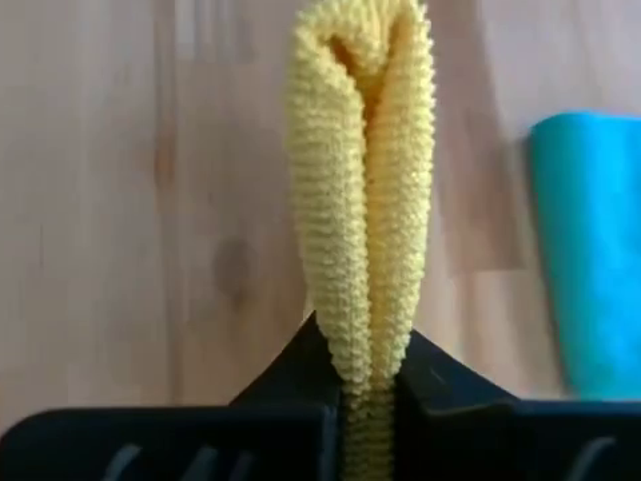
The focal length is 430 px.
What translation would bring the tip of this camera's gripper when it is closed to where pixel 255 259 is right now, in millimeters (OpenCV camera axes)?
(-38, -10, 93)

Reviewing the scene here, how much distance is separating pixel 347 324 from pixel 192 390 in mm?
135

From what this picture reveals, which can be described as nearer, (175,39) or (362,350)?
(362,350)

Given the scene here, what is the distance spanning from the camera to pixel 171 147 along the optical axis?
203 millimetres

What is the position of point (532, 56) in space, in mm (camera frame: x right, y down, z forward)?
(128, -111, 263)

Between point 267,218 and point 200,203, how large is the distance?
0.105 feet

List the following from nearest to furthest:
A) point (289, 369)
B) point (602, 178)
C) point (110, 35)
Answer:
point (289, 369) → point (110, 35) → point (602, 178)

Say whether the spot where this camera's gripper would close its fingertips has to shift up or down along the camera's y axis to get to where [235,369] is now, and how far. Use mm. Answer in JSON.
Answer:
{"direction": "down", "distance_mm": 39}

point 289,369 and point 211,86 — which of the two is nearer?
point 289,369

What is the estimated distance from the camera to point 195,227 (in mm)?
199

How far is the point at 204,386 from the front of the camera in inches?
7.35

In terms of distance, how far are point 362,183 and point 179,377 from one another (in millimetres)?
147

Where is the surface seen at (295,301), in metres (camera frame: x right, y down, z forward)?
(-0.012, 0.029, 0.203)

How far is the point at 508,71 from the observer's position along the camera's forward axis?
25.7 centimetres

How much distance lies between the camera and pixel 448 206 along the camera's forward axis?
0.757ft

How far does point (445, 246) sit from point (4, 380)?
208mm

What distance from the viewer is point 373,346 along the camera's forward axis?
0.078 meters

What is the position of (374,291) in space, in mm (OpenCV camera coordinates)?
(9, 9, 76)

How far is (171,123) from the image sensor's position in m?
0.206

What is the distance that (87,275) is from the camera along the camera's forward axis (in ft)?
0.605

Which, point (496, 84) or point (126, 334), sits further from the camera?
point (496, 84)

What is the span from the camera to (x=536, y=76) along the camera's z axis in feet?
0.855

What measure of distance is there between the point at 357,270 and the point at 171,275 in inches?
5.47

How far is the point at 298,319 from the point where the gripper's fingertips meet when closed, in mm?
96

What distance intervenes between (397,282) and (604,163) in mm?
219

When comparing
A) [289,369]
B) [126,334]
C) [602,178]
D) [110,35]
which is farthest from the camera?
[602,178]

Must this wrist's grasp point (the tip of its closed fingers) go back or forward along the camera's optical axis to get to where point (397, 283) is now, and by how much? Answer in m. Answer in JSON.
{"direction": "back", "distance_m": 0.034}
